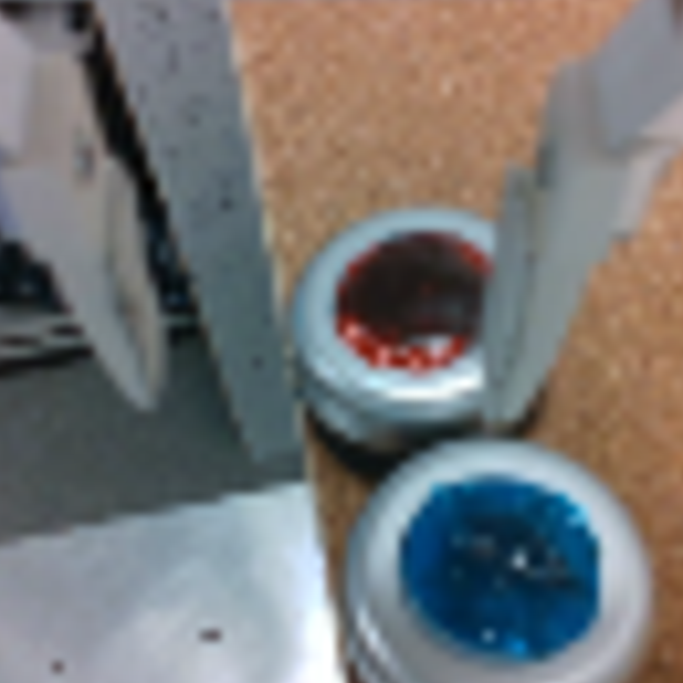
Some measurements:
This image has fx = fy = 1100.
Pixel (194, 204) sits 1227 mm from the camera.
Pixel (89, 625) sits 733 mm from the camera.
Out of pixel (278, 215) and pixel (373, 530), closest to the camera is pixel (373, 530).
